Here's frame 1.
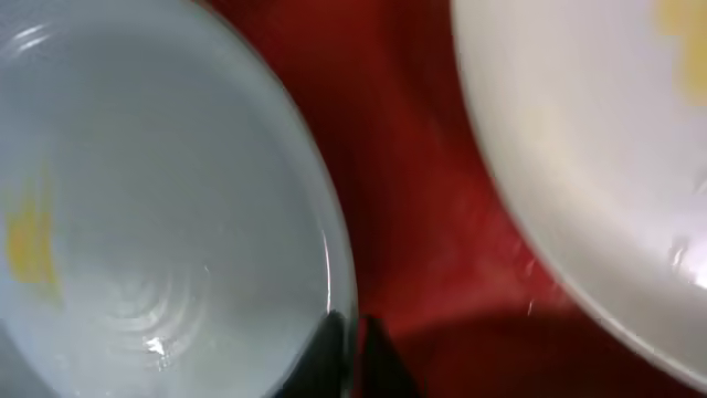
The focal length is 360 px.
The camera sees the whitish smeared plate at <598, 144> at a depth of 3 inches.
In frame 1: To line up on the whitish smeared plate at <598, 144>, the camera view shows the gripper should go up.
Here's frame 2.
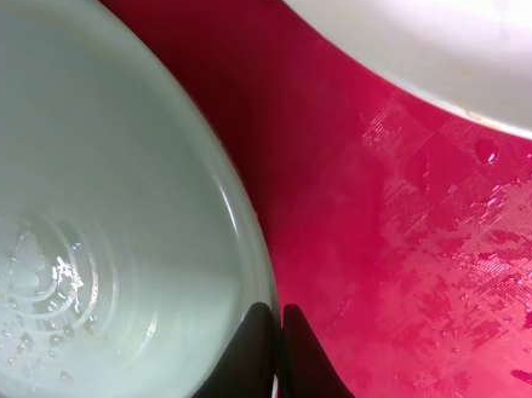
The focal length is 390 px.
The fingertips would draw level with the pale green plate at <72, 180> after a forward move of 1 inch.
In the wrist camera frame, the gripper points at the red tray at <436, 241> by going up.
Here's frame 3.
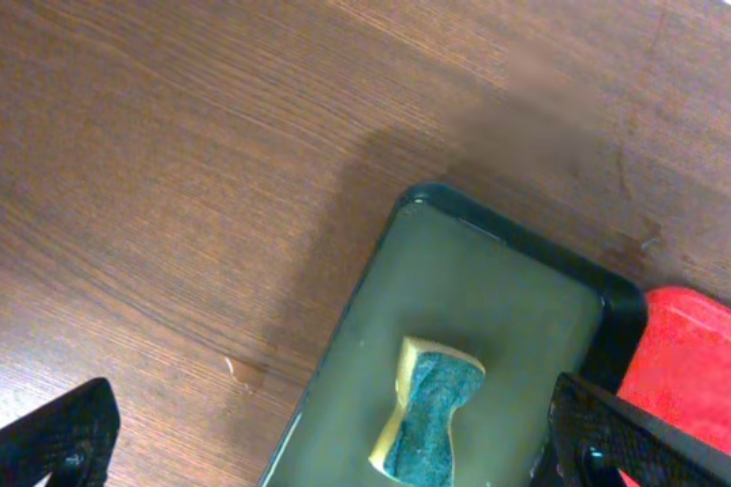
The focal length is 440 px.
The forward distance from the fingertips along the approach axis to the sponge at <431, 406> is 6 inches.
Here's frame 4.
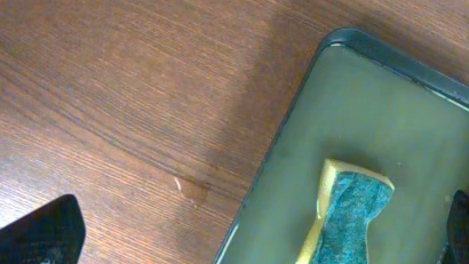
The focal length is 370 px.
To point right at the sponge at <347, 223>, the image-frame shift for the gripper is down.
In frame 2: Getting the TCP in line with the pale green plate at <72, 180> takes 2 inches to the left and 1 inch up.
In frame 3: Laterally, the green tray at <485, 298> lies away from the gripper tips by 4 inches to the right.
